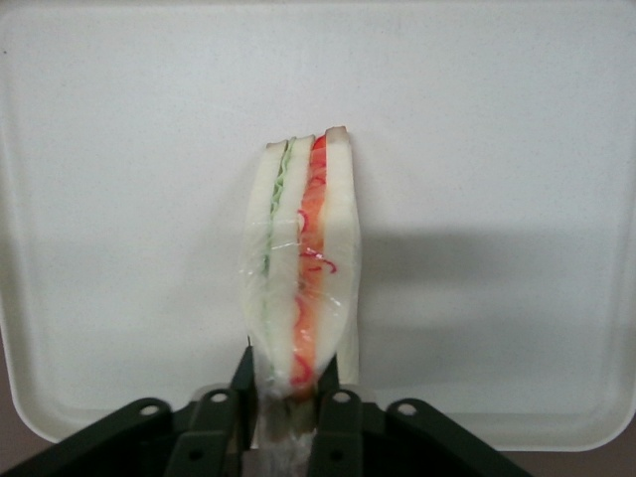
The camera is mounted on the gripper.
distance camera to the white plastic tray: 22.3 centimetres
